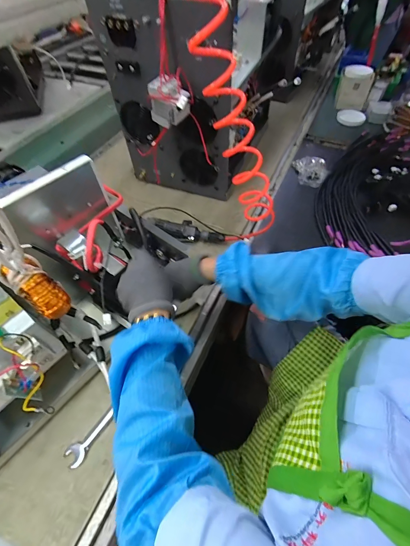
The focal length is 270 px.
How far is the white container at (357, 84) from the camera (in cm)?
98.7
